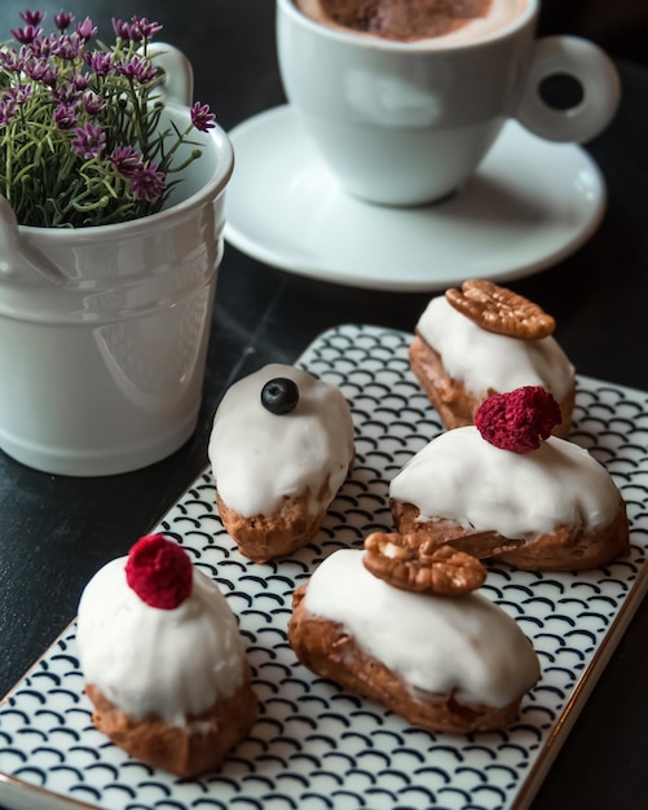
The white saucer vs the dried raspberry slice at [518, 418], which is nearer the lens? dried raspberry slice
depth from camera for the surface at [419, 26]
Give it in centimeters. 71.4
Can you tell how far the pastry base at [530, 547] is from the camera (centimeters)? 56.2
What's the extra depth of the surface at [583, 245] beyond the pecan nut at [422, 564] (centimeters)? 24.0
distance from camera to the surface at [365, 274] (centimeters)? 70.5
